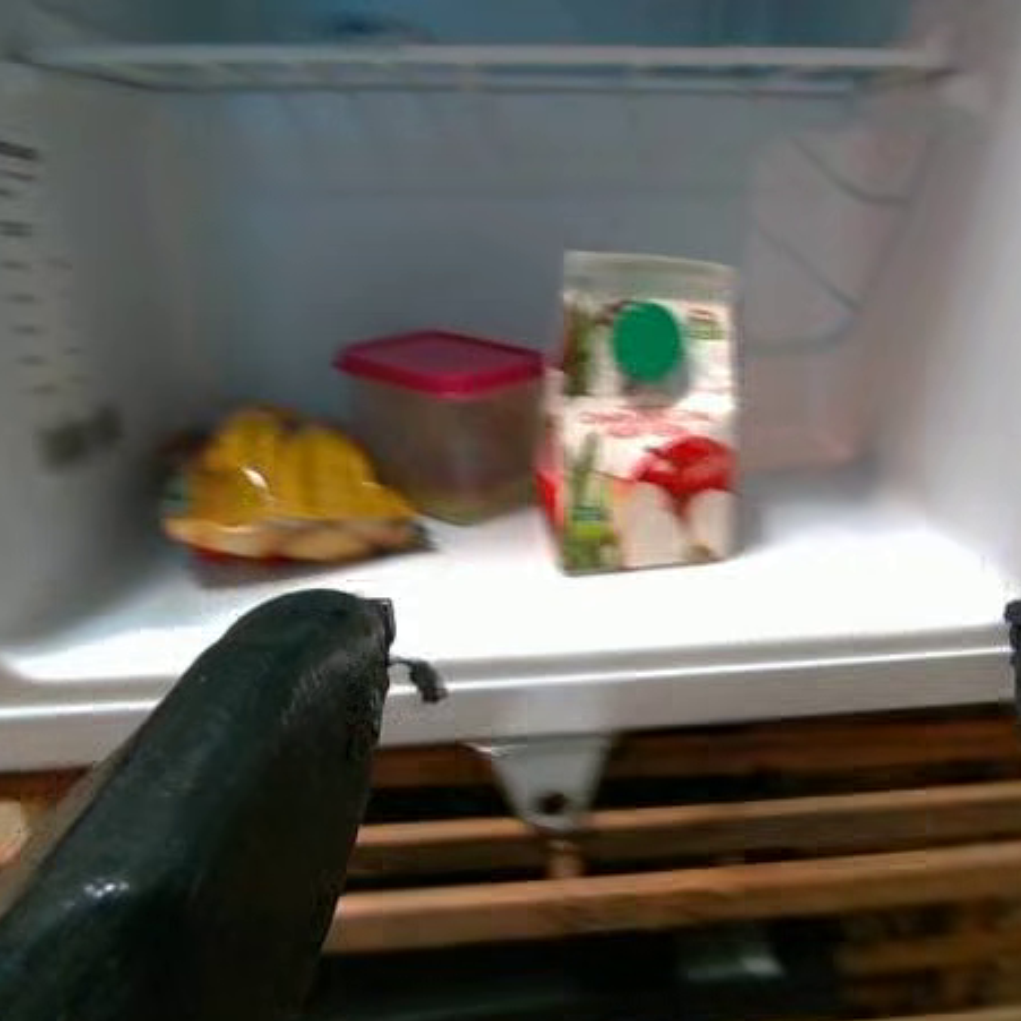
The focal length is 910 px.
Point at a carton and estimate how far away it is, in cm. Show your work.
Position in the image: (641, 410)
Opposite edges: (638, 254), (638, 569)
Apparent size = 569 - 254 = 315 px
Physical size ≈ 11.9 cm
Distance from the camera = focal length × physical size / apparent size = 910 × 11.9 / 315 = 34.4 cm
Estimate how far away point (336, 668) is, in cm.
8.1
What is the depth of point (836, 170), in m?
0.45
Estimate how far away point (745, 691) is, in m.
0.32
